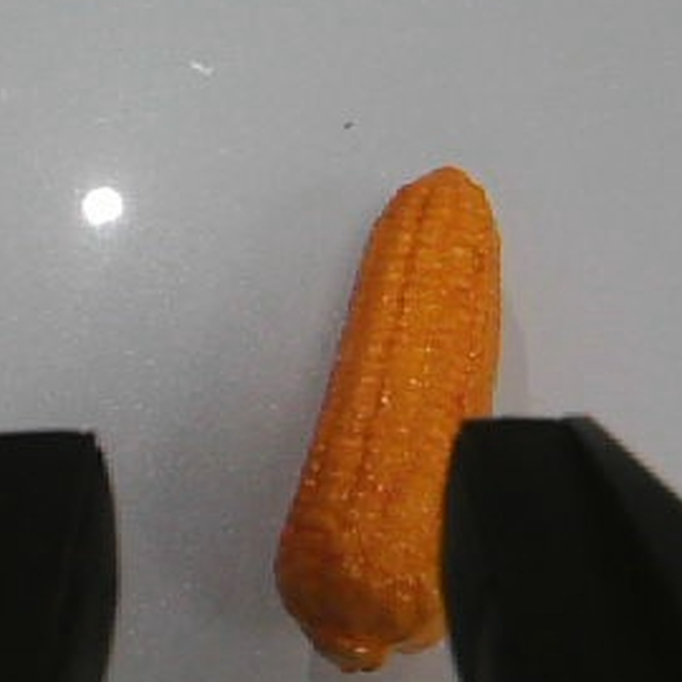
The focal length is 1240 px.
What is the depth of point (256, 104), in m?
0.400
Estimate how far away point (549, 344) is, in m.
0.351
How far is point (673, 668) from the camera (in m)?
0.081
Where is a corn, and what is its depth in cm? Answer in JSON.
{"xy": [357, 551], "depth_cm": 27.9}
